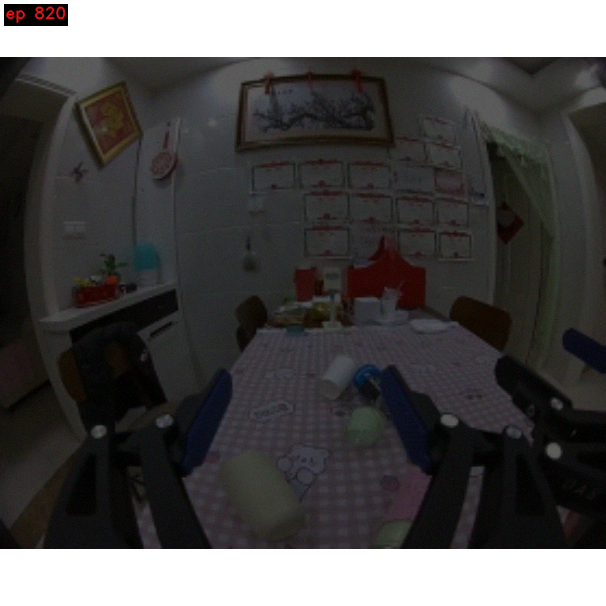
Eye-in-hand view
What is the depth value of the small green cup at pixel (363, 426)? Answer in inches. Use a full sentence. The small green cup at pixel (363, 426) sits 13.5 in from the camera.
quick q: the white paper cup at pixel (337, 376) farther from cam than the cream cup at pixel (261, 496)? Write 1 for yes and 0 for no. 1
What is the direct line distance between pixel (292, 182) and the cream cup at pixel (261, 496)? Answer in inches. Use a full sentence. From pixel (292, 182) to the cream cup at pixel (261, 496) it is 56.7 in.
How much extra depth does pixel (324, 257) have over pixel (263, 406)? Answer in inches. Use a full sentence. How much farther pixel (324, 257) is than pixel (263, 406) from the camera: 36.3 in.
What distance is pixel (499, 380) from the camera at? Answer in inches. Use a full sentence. In this image, the depth of pixel (499, 380) is roughly 3.8 in.
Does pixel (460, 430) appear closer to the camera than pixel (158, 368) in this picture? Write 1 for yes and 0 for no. 1
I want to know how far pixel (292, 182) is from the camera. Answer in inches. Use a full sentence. Pixel (292, 182) sits 52.0 in from the camera.
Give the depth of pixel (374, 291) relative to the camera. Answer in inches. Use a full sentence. Pixel (374, 291) appears at a camera distance of 47.8 in.
